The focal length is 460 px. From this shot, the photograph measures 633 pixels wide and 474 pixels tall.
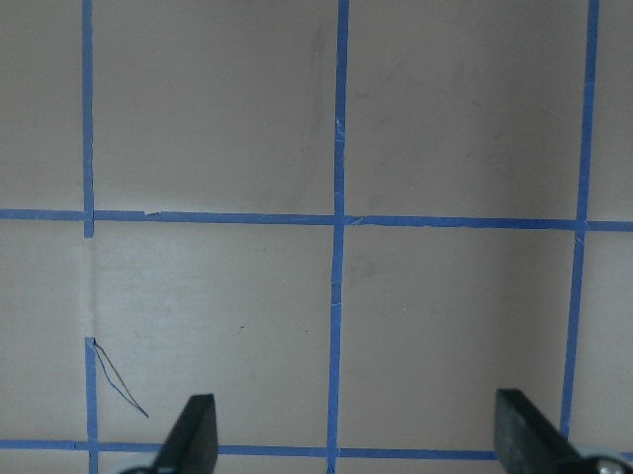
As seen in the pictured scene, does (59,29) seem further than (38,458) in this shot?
No

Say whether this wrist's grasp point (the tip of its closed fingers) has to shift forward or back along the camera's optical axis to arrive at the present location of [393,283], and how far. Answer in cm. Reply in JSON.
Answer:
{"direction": "forward", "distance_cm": 29.8}

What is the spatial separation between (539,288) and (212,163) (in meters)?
0.347

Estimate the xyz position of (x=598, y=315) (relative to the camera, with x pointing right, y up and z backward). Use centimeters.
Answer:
(28.2, -7.9, -46.1)

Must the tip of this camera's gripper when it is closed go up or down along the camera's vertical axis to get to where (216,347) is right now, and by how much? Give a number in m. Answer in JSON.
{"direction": "down", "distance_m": 0.054}

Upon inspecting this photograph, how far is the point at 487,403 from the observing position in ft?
1.540

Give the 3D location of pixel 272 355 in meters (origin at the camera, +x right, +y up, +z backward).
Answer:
(-0.047, -0.120, -0.465)

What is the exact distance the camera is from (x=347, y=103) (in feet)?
1.452

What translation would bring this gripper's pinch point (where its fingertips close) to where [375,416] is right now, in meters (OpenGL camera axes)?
(0.046, -0.126, -0.311)

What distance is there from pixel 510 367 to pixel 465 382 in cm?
4.8

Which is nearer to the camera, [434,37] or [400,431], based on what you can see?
[434,37]

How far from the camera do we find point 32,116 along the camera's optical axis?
445 mm

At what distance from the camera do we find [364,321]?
462 millimetres

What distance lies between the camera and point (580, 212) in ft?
1.482

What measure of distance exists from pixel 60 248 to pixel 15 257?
4.7 cm

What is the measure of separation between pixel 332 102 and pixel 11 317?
388mm

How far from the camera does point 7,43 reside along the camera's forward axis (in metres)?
0.438

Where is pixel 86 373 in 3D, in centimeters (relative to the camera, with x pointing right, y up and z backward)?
(-23.6, -14.0, -46.7)

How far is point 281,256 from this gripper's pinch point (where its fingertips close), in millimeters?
303

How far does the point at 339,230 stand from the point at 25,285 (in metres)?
0.320

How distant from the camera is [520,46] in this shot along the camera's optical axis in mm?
437

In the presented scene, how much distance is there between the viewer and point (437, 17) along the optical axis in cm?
43.5

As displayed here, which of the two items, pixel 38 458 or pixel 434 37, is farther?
pixel 38 458

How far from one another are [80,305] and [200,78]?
25.5 centimetres

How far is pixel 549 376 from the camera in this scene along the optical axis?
1.531 feet
